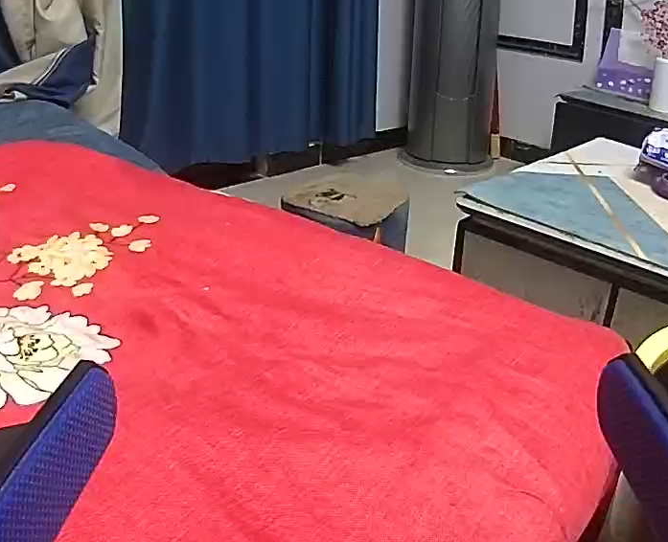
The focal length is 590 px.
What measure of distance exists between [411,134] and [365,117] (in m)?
0.261

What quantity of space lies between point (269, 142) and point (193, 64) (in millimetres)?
471

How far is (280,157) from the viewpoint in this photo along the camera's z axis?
2.384 m

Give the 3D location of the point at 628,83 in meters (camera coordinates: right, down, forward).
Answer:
(1.156, -0.713, 2.023)

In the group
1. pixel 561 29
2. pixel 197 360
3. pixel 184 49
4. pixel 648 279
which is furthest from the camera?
pixel 561 29

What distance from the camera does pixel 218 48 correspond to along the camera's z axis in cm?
194.1

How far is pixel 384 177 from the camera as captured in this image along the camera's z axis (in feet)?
7.888

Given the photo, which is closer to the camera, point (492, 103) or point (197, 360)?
point (197, 360)

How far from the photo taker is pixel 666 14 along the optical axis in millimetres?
1790

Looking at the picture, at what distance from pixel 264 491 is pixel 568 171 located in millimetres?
1096

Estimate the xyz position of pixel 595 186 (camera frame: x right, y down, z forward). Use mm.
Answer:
(515, -159, 1073)

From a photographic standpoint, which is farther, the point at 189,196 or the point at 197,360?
the point at 189,196

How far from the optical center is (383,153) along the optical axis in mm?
2675

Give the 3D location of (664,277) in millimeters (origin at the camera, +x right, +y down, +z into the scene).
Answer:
(476, 19, 758)

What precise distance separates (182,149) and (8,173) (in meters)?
1.536

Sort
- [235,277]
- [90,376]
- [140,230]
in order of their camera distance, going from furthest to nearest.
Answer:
[140,230], [235,277], [90,376]

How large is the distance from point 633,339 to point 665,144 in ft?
1.493

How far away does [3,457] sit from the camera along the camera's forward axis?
0.079 metres

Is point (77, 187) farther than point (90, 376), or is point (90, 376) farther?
point (77, 187)

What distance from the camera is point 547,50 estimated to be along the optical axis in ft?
7.719

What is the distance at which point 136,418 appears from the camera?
0.263 metres

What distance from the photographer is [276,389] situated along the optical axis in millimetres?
295

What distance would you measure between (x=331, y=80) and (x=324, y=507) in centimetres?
226.2
